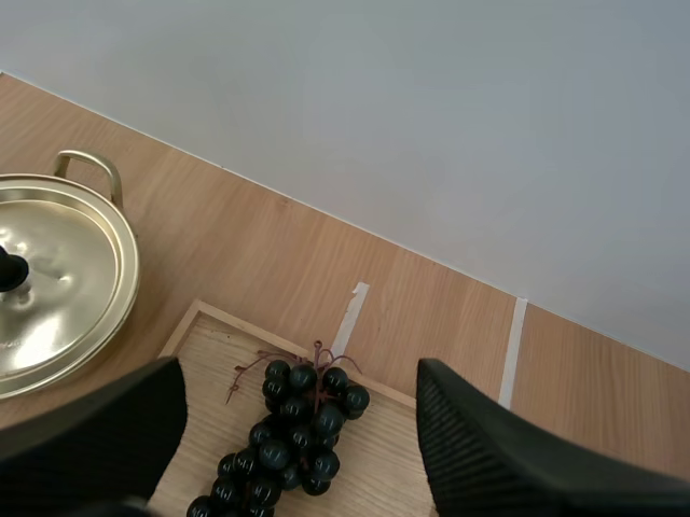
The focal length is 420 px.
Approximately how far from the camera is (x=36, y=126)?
426 mm

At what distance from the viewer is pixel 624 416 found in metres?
0.405

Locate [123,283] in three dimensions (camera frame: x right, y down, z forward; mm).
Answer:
(-162, 15, 299)

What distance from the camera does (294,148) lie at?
38.3cm

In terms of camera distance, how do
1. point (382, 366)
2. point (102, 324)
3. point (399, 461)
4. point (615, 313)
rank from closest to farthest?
point (102, 324) < point (399, 461) < point (382, 366) < point (615, 313)

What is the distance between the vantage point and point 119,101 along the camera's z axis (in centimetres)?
41.9

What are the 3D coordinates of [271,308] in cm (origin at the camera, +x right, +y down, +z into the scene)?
(-7.1, 4.3, 38.8)

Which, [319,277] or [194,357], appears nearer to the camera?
[194,357]

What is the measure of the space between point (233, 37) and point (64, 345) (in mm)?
248

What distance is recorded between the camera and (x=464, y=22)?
24.1cm

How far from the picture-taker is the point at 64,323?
0.280 m

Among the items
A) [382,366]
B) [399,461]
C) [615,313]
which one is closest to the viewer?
[399,461]

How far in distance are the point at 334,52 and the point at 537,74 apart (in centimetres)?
13.3

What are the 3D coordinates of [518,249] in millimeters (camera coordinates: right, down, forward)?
(157, -12, 385)

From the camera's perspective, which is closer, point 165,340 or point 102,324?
point 102,324

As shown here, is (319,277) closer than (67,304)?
No

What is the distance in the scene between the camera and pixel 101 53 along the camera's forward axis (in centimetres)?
37.1

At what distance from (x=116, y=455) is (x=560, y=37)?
0.275 metres

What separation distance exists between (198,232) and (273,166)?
9.8cm

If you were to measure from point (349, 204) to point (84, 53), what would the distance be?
0.281 metres

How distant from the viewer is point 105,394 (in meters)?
0.087

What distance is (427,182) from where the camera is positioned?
0.357 m

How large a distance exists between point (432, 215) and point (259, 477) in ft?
0.849
